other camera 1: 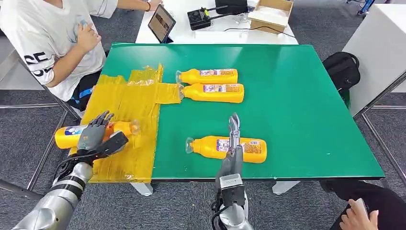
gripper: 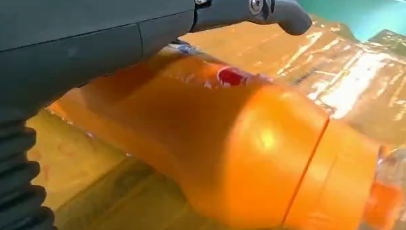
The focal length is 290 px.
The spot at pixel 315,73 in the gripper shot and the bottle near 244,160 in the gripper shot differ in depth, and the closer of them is the bottle near 244,160 in the gripper shot.
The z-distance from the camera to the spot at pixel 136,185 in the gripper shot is 17.4 cm.
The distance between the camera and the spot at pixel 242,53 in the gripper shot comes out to 28.1 cm.
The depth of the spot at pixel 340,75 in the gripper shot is 26.3 cm.
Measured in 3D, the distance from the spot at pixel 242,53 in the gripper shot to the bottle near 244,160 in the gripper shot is 19.4 cm.
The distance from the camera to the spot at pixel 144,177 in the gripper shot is 17.7 cm.
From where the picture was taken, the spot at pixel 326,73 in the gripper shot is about 26.4 cm away.
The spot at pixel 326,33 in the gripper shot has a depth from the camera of 32.9 cm.
